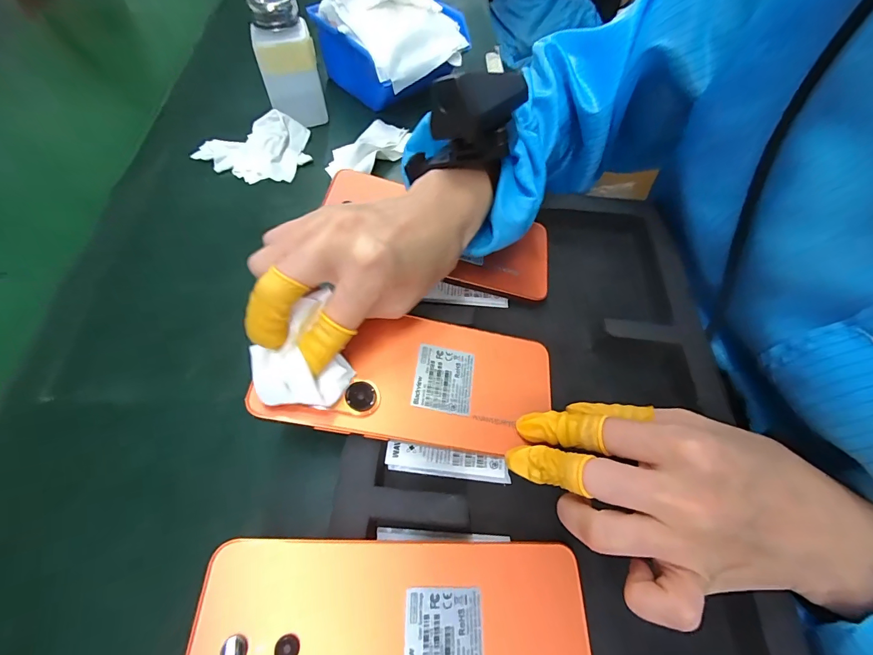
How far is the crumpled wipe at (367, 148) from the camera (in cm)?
38.2
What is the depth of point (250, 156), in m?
0.357
